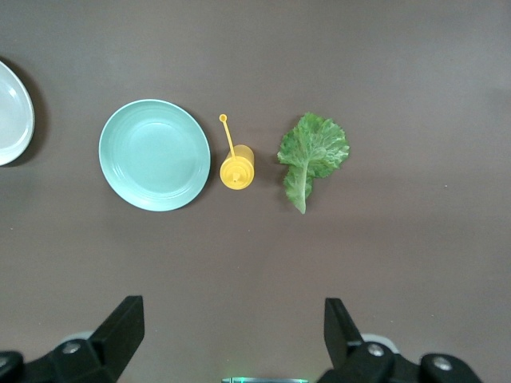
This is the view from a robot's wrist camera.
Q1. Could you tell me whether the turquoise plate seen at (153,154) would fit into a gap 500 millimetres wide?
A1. yes

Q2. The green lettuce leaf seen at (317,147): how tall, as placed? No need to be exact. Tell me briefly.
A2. In this pose, the height of the green lettuce leaf seen at (317,147) is 35 millimetres.

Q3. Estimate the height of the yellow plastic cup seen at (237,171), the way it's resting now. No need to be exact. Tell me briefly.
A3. The yellow plastic cup seen at (237,171) stands 154 millimetres high.

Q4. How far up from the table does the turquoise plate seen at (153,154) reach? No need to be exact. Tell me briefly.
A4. In this pose, the height of the turquoise plate seen at (153,154) is 23 millimetres.

